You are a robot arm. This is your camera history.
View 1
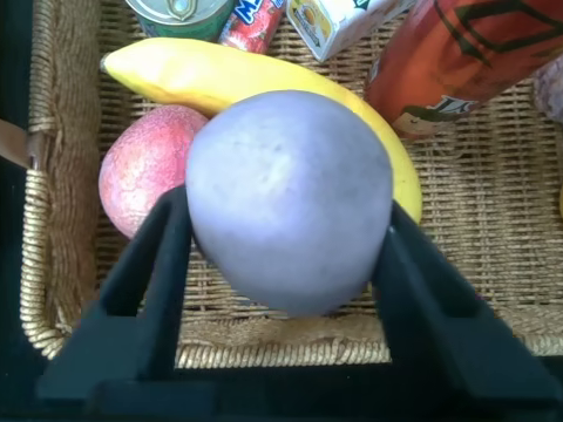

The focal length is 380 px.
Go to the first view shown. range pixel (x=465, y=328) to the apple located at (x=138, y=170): 13 centimetres
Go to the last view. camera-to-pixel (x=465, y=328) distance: 9 centimetres
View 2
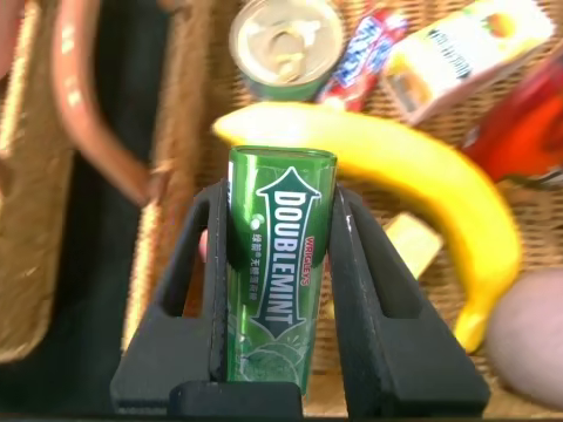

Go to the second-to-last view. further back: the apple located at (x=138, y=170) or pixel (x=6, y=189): pixel (x=6, y=189)
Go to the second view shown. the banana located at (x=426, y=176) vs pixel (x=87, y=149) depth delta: 6 centimetres
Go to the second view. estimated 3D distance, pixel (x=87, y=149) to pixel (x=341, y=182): 16 centimetres
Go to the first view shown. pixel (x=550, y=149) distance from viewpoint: 26 centimetres
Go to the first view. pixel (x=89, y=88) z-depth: 21 centimetres
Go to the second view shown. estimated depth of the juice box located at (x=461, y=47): 22 centimetres
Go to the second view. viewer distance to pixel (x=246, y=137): 21 centimetres
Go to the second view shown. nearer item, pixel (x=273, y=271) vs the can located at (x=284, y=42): pixel (x=273, y=271)
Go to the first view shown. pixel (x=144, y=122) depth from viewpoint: 17 centimetres
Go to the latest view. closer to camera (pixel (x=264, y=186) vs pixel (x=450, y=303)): pixel (x=264, y=186)
